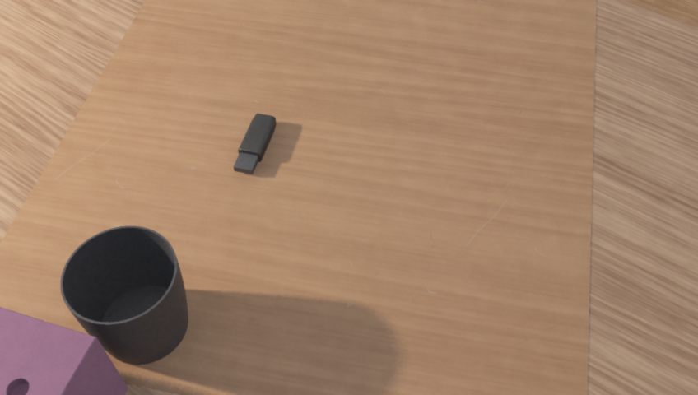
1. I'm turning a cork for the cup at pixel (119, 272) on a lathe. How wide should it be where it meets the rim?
about 53 mm
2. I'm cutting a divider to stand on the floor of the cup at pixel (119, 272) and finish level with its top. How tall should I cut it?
about 49 mm
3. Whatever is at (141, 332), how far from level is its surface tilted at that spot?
about 87°
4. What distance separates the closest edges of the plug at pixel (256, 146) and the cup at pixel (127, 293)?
about 85 mm
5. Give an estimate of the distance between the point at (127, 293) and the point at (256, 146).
about 118 mm
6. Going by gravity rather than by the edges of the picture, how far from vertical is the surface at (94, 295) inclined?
about 6°
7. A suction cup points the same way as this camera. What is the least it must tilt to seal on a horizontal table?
about 38°
